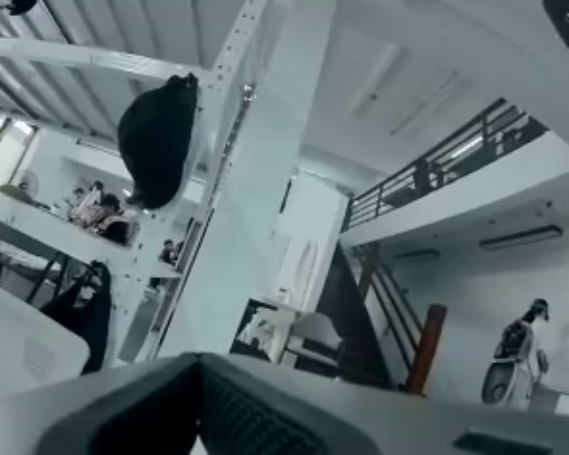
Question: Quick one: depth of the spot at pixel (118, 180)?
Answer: Approx. 16.6ft

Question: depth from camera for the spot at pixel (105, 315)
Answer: Approx. 1.3ft

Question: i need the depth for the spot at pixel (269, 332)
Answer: Approx. 9.8ft

